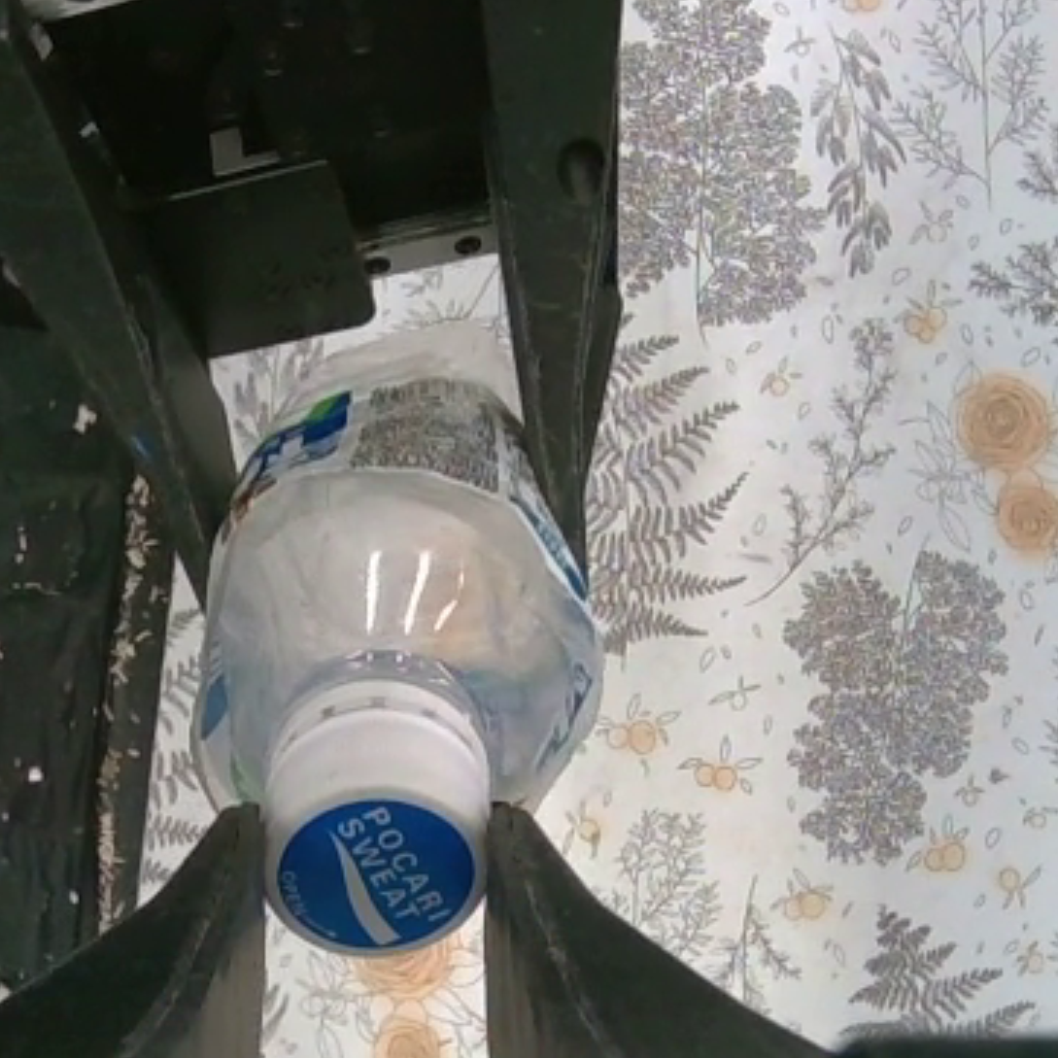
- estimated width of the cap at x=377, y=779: 2.7 cm
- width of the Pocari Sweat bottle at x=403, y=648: 6.5 cm
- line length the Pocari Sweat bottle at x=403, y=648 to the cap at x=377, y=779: 3.0 cm
